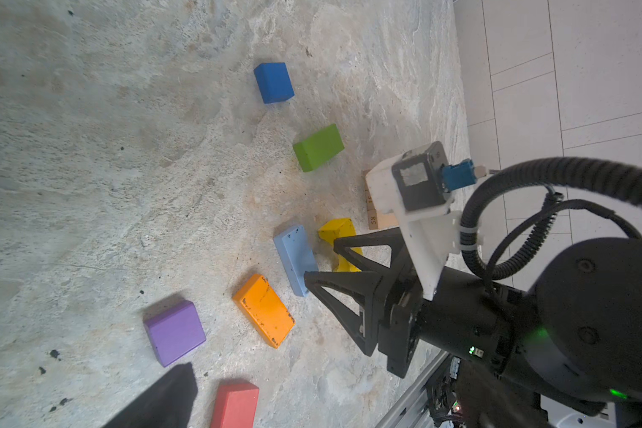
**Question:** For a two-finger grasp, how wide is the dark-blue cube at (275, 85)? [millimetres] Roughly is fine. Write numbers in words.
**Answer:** thirty-one millimetres

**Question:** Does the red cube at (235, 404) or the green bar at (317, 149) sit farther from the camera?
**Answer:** the green bar

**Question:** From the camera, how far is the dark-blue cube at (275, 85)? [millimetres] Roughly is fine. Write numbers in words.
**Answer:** two hundred sixty-eight millimetres

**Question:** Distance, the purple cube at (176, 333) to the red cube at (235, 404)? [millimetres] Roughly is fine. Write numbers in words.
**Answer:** seventy-five millimetres

